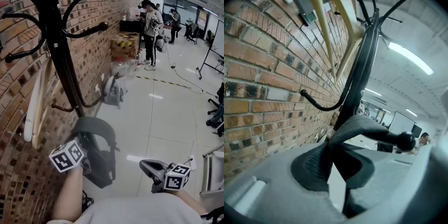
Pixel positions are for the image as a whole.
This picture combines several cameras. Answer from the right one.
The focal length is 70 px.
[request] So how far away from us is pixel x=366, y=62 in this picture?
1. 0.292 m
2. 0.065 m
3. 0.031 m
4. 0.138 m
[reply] 4
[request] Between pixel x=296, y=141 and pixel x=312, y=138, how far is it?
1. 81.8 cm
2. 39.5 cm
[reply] 2
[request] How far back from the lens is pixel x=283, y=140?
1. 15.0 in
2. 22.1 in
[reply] 1
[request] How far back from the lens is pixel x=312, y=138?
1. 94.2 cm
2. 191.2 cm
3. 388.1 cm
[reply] 1
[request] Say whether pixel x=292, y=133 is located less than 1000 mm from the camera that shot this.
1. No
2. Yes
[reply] 2
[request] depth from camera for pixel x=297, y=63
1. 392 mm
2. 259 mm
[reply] 2
